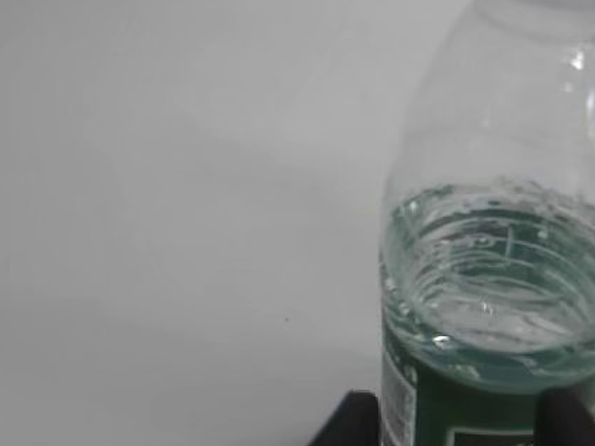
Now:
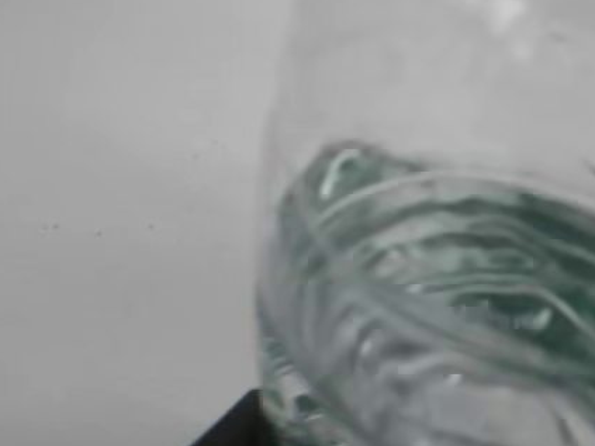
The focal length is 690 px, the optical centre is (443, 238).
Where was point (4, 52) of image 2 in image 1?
[220, 70]
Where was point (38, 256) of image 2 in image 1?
[282, 208]
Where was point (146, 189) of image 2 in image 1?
[334, 161]
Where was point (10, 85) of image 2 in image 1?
[231, 94]
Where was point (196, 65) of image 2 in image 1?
[346, 67]
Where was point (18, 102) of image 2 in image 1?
[240, 106]
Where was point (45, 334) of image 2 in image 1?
[299, 253]
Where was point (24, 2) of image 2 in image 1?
[220, 28]
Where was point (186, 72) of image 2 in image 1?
[340, 73]
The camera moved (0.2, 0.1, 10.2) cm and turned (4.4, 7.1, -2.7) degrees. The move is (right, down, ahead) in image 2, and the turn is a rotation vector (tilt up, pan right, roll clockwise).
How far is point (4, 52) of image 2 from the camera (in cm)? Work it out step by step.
Same point in image 1: (220, 70)
Lens distortion: small
Corrected for the turn = (220, 70) rotated by (-4.4, -7.1, 2.7) degrees = (133, 106)
Shift in x = 133 - 4 = 129 px
Pixels from centre = 133 - 443 = -310 px
Depth = (focal length * move right - pixels from centre * move ahead) / shift = (690 * 0.2 - (-310) * 10.2) / 129 = (138 - (-3162)) / 129 = 3300 / 129 = 25.6 cm
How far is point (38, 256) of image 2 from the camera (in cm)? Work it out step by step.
Same point in image 1: (282, 208)
Lens distortion: small
Corrected for the turn = (282, 208) rotated by (-4.4, -7.1, 2.7) degrees = (189, 251)
Shift in x = 189 - 38 = 151 px
Pixels from centre = 189 - 443 = -254 px
Depth = (focal length * move right - pixels from centre * move ahead) / shift = (690 * 0.2 - (-254) * 10.2) / 151 = (138 - (-2590.8)) / 151 = 2728.8 / 151 = 18.1 cm
